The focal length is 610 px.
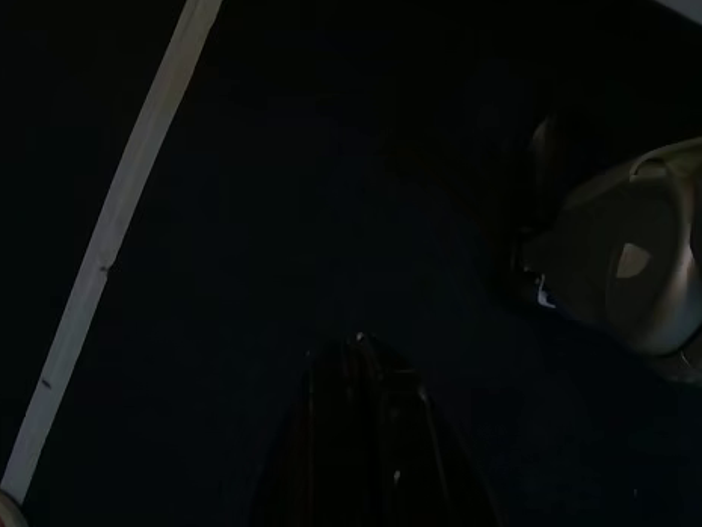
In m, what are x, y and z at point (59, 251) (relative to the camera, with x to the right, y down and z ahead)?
(-0.310, -0.013, 0.633)

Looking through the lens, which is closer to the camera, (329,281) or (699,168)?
(699,168)

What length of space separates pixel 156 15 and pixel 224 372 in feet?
1.20

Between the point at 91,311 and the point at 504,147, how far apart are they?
1.504 feet

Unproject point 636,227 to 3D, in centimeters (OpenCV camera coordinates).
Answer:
(12.6, -1.6, 27.9)

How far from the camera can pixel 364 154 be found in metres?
0.61

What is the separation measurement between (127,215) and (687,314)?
53.4cm

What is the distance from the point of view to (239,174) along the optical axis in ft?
2.01

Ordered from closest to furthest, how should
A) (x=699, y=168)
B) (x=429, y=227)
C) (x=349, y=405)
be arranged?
(x=349, y=405) < (x=699, y=168) < (x=429, y=227)

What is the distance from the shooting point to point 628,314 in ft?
0.87

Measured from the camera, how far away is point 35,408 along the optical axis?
0.65m

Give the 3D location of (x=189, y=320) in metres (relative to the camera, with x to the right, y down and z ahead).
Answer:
(-0.171, 0.061, 0.636)

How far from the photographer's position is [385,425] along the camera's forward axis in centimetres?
7.5

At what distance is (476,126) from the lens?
601 mm

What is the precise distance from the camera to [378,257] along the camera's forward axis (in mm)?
620

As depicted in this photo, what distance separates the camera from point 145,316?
0.64 meters

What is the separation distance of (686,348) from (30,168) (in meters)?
0.61

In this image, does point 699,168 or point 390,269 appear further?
point 390,269

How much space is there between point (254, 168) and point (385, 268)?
0.17 metres

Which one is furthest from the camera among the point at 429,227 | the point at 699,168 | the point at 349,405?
the point at 429,227

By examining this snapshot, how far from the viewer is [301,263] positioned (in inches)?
24.53

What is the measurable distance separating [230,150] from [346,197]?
4.90 inches

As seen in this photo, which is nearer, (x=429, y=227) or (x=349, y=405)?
(x=349, y=405)
